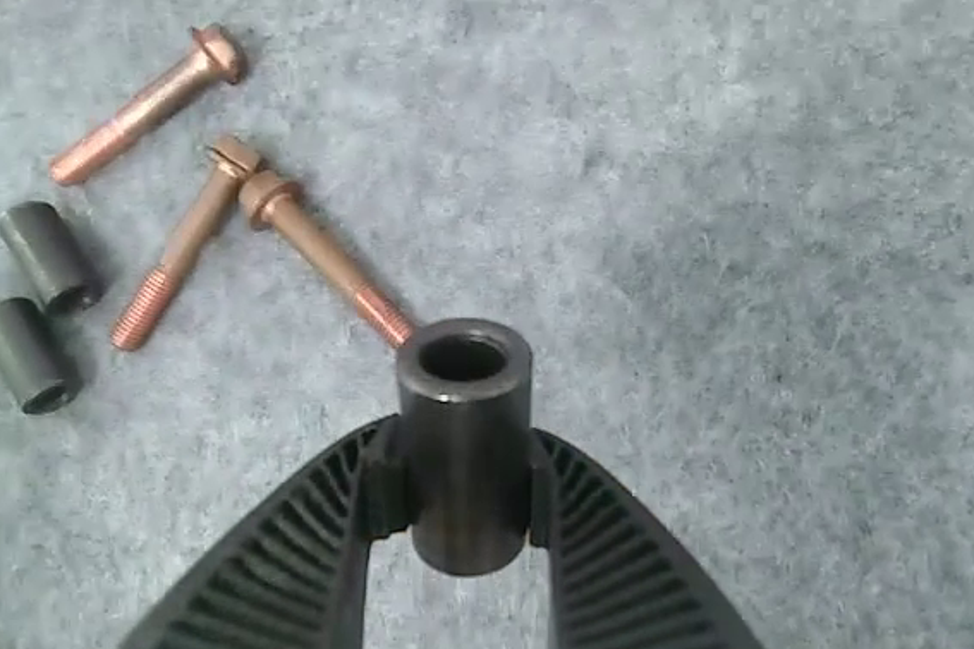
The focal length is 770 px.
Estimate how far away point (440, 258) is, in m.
0.237
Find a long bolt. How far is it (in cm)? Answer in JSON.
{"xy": [213, 60], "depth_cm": 24.5}
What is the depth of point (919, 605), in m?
0.201
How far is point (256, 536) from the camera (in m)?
0.098
